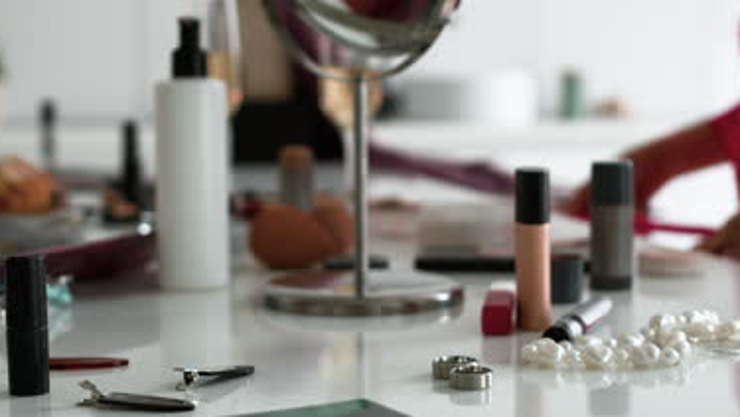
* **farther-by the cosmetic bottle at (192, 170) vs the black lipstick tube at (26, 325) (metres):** 0.33
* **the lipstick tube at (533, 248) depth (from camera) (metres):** 1.28
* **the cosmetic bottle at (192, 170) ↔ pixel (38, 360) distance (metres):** 0.35
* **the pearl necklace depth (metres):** 1.19
